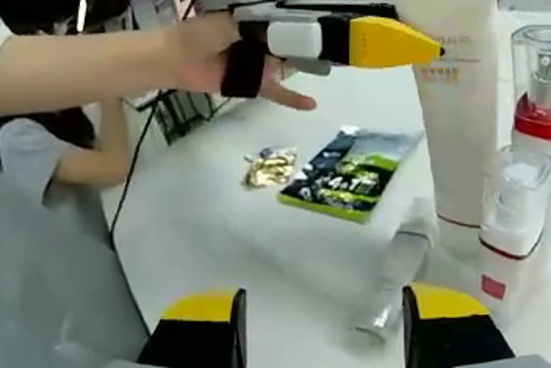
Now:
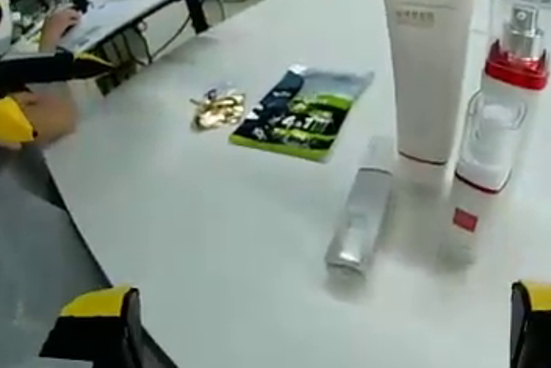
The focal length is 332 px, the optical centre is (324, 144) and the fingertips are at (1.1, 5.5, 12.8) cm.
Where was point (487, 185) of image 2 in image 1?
[512, 251]
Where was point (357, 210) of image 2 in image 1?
[388, 274]
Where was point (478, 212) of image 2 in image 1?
[505, 279]
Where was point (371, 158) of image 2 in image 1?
[411, 221]
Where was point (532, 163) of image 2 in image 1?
out of view
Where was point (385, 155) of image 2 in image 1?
[425, 218]
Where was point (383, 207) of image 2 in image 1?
[415, 272]
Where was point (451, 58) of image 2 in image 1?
[480, 113]
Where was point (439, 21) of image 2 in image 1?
[463, 75]
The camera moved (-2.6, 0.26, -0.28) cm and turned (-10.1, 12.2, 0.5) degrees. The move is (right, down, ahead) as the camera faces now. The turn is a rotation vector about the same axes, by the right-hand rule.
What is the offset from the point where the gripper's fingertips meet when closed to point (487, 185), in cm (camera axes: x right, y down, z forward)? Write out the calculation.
Match in image 1: (512, 251)
Lens distortion: too large to triangulate
Estimated depth ~ 15.0 cm
Right of the camera ~ 8.1 cm
Down from the camera ~ 2.0 cm
Offset = (right, down, depth) - fingertips = (8.1, 2.0, 15.0) - (1.1, 5.5, 12.8) = (7.0, -3.5, 2.2) cm
Is that point where the fingertips would close? no
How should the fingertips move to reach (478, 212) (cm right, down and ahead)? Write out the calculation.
Match in image 1: (505, 279)
Lens distortion: too large to triangulate
Estimated depth ~ 16.4 cm
Right of the camera ~ 8.4 cm
Down from the camera ~ 3.7 cm
Offset = (right, down, depth) - fingertips = (8.4, 3.7, 16.4) - (1.1, 5.5, 12.8) = (7.3, -1.8, 3.6) cm
Is that point where the fingertips would close? no
